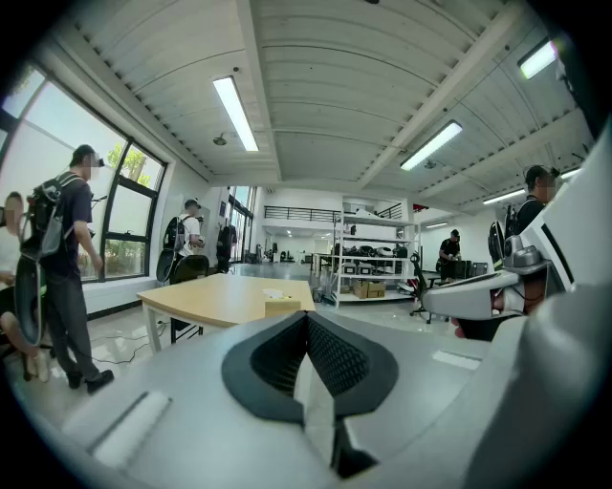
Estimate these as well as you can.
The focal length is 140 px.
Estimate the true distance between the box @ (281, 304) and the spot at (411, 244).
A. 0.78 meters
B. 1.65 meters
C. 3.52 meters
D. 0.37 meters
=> C
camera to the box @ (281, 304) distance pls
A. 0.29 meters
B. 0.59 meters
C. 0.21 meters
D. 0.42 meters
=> B
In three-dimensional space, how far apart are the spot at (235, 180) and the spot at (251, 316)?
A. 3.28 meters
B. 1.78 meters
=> A
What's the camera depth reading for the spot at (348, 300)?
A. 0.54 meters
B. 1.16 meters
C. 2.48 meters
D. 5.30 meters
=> C
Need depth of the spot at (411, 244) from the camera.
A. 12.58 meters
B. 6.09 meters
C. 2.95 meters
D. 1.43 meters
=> C
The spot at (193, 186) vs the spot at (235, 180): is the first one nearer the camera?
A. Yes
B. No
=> A
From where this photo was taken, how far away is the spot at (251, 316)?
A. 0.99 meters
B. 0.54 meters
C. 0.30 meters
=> B
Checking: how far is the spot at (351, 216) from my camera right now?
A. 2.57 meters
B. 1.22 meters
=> A
